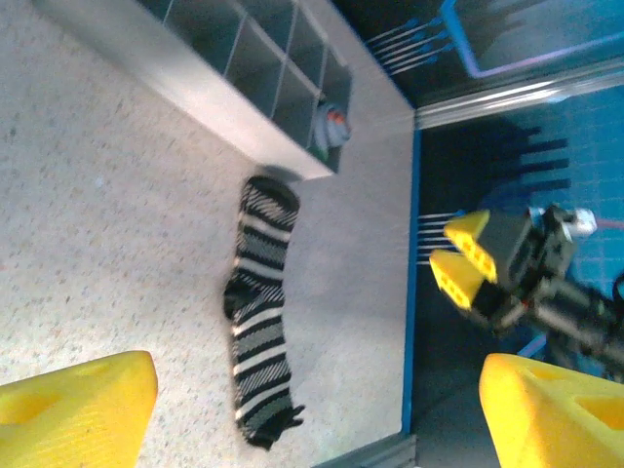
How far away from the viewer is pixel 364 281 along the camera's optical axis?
65.7 cm

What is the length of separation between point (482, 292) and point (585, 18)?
58.5 centimetres

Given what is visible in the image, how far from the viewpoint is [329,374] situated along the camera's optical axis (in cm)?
55.5

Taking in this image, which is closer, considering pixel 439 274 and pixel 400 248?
pixel 439 274

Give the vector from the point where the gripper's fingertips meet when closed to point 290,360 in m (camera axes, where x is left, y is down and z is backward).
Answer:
(0.029, 0.128, -0.393)

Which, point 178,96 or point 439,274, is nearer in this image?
point 178,96

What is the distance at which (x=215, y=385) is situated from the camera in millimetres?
390

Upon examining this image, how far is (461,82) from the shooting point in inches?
32.61

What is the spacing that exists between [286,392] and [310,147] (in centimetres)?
29.4

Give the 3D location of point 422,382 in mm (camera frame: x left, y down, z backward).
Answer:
(-237, 319, -809)

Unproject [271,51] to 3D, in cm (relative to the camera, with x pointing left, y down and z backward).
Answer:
(4.1, -18.3, -37.8)

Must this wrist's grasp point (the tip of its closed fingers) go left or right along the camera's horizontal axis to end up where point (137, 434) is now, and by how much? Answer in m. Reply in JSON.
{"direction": "left", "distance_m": 0.041}

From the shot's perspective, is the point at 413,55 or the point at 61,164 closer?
the point at 61,164

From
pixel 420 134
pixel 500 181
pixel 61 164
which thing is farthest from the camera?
pixel 420 134

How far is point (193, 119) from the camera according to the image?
15.25 inches

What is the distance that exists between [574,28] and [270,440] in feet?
2.674

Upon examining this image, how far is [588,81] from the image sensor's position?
2.452 feet

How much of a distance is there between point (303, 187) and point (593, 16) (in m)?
0.583

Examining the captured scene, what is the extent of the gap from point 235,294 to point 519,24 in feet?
2.232

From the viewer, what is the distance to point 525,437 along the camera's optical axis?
7.5 cm

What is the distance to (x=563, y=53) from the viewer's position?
2.346ft

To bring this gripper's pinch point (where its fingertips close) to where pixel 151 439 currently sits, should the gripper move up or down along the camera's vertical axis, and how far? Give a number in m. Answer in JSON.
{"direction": "down", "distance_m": 0.147}

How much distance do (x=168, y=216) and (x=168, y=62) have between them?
0.134 m

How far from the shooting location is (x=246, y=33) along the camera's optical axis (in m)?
0.362

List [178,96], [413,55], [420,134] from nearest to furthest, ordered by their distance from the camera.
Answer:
[178,96] → [413,55] → [420,134]

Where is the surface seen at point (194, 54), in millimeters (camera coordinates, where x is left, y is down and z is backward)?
(92, -140, -295)

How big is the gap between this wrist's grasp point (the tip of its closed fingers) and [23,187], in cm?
27.6
